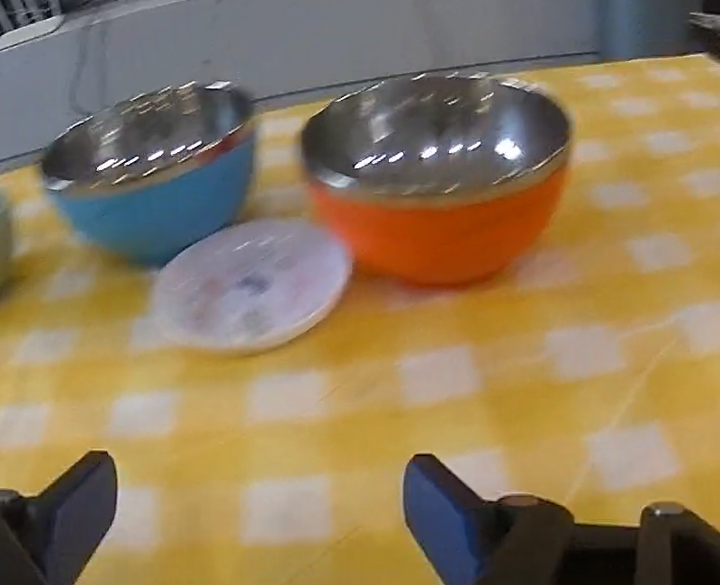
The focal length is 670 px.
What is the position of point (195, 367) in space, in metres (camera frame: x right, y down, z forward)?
(-0.070, 0.032, 0.283)

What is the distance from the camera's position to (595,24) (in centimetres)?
152.6

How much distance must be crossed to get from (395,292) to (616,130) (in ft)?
0.694

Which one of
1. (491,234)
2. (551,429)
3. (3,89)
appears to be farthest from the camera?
(3,89)

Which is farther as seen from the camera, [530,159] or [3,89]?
[3,89]

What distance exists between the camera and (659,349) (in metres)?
0.257

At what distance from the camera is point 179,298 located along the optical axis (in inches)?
12.20

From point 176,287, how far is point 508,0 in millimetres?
1436

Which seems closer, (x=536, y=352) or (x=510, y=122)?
(x=536, y=352)

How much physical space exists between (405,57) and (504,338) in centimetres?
140.6

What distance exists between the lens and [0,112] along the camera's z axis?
4.876 feet

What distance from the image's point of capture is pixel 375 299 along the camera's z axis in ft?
1.000

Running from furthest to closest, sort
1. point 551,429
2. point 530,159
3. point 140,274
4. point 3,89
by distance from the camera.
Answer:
1. point 3,89
2. point 140,274
3. point 530,159
4. point 551,429

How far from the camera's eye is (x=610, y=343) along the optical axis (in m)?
0.264

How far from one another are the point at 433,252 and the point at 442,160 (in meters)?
0.067

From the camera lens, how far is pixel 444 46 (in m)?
1.546

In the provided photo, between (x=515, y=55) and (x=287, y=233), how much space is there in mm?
1417

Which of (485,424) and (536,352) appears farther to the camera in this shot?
(536,352)

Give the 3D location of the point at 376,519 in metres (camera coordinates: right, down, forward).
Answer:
(0.007, 0.074, 0.214)

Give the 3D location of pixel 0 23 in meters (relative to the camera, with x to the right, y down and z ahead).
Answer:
(-0.942, -0.737, 1.523)

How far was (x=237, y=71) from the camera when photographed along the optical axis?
1.527m

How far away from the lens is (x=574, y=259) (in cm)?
31.0

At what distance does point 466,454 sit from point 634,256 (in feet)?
0.461
